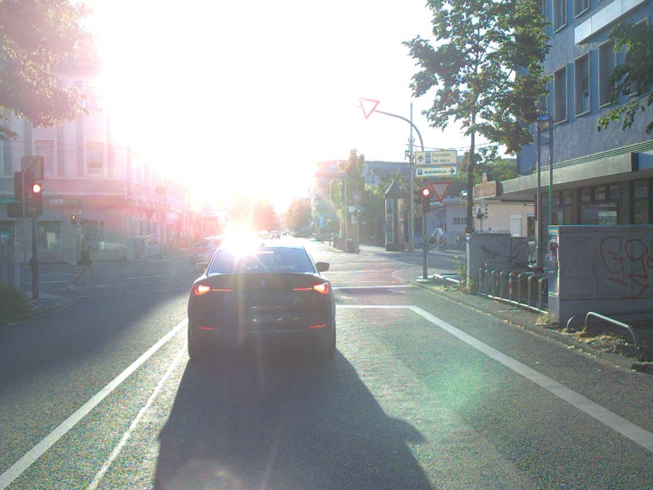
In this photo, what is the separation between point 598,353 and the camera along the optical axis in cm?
950

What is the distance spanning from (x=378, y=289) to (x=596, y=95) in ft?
28.3

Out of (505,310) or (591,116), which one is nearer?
(505,310)

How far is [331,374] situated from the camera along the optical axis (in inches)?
321

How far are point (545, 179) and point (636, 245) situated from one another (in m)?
9.74

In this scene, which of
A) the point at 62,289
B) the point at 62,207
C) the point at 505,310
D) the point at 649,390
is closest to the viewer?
the point at 649,390

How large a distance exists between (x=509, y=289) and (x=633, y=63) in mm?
9008

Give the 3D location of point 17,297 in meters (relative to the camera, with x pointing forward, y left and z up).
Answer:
(14.89, 6.29, -1.02)

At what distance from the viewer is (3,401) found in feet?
23.2

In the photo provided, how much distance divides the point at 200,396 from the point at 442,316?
25.9ft

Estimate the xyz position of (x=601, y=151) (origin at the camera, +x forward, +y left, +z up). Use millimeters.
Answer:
(21674, -8315, 2705)

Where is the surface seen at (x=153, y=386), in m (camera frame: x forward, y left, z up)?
(7.39, 1.75, -1.36)

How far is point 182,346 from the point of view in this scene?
33.6 ft

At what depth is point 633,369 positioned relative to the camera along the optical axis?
8676mm

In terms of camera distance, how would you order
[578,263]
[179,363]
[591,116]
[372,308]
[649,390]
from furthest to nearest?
1. [591,116]
2. [372,308]
3. [578,263]
4. [179,363]
5. [649,390]

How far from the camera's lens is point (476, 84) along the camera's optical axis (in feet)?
62.2

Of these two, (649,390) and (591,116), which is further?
(591,116)

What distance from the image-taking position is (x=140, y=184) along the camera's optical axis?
5047 centimetres

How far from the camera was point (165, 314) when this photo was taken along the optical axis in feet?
48.0

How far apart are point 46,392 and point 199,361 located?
6.50ft

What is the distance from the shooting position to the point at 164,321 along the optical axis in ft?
43.8

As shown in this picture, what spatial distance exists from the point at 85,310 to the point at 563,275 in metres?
10.3

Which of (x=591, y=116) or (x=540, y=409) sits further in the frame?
(x=591, y=116)
